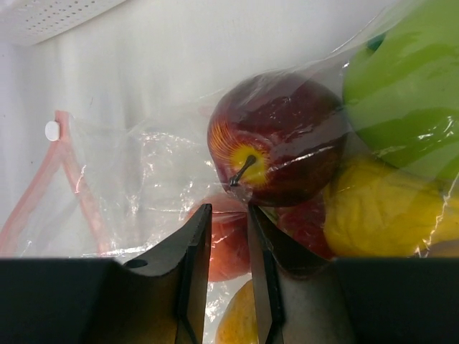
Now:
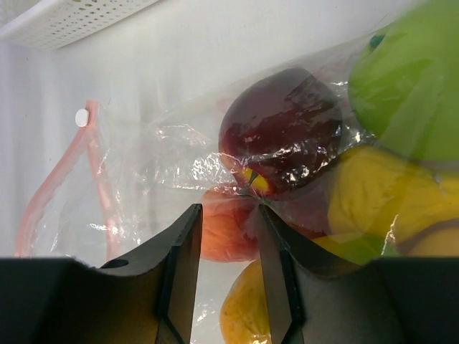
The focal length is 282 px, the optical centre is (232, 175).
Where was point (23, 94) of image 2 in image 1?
out of view
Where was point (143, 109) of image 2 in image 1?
[126, 112]
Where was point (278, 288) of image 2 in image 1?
on the gripper
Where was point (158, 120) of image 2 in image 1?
[142, 124]
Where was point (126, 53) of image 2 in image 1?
[107, 51]
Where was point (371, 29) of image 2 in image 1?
[372, 30]
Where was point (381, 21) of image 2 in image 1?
[383, 22]
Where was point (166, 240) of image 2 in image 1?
on the gripper
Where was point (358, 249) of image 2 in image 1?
hidden
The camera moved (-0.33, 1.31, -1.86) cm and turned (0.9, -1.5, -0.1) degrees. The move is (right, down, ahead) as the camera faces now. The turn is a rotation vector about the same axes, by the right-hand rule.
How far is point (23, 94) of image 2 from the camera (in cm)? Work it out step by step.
Match in image 1: out of view, so can't triangulate
Depth by eye ≈ 46.9 cm
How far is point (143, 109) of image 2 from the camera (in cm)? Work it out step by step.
Match in image 1: (126, 112)
Lens distortion: small
Corrected for the turn = (126, 112) rotated by (-0.9, 1.5, 0.1) degrees = (135, 117)
Shift in x = 135 - 143 = -8 px, too small to triangulate
Depth by eye ≈ 31.5 cm
